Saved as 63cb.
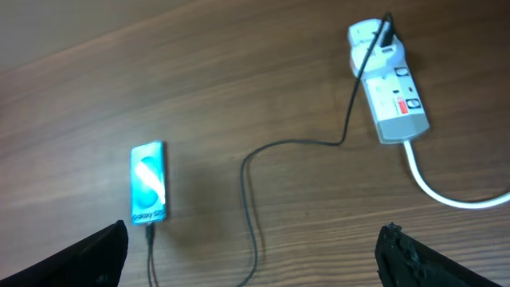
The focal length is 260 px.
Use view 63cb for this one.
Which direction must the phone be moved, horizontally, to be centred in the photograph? Right.
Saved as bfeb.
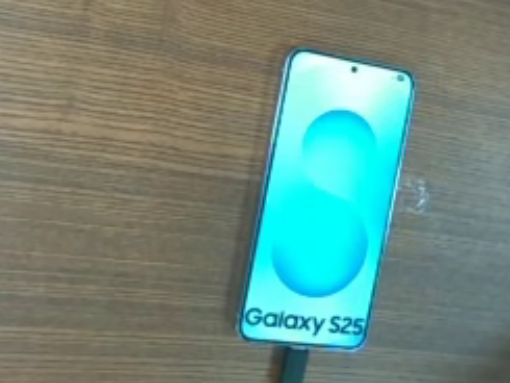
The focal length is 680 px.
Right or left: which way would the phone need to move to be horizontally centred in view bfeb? Left.
